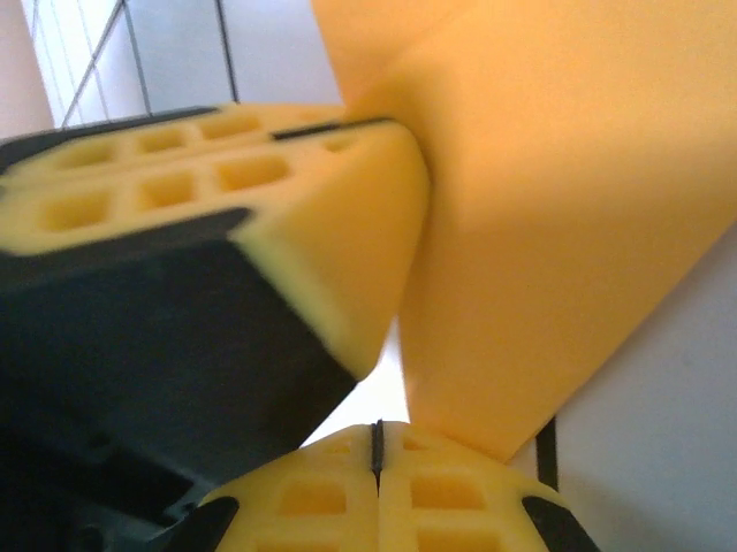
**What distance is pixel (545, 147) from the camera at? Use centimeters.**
Approximately 6.0 centimeters.

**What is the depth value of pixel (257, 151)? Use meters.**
Approximately 0.068 meters.

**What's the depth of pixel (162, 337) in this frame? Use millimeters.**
Approximately 53 millimeters.

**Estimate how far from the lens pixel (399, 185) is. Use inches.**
Approximately 2.8 inches.

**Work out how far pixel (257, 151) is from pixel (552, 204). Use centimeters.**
Approximately 4.3 centimeters.

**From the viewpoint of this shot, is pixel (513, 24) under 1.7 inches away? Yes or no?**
No.

